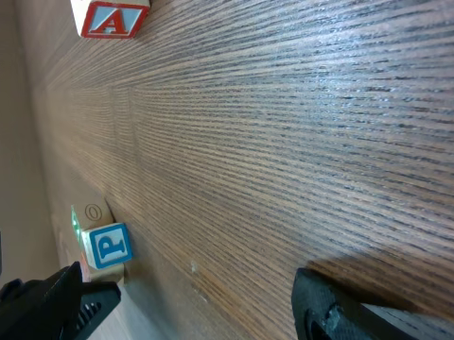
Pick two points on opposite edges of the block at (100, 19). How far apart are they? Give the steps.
True span ≈ 3.3 cm
Edges: (75, 19), (143, 19)
Apparent span = 143 - 75 = 68 px
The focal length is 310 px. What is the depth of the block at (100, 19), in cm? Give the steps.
Distance = focal length · true span / apparent span = 310 · 3.3 / 68 = 15.0 cm
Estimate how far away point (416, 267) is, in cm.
6.6
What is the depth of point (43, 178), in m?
0.729
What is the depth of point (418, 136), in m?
0.061
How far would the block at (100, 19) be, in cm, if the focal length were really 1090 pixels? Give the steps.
Distance = focal length · true span / apparent span = 1090 · 3.3 / 68 = 52.9 cm
